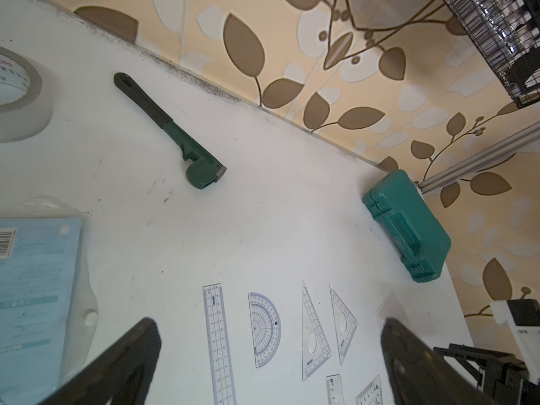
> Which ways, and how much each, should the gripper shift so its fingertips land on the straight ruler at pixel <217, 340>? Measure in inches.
Should be 3 in left, 8 in down and 5 in forward.
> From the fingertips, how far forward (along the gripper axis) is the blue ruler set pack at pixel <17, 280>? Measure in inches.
That'd be 4 in.
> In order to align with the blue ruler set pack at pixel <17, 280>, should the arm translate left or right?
Left, I think.
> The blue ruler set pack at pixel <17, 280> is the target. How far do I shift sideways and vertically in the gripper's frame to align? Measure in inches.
To line the gripper up with the blue ruler set pack at pixel <17, 280> in its own frame, it should move 10 in left and 3 in down.
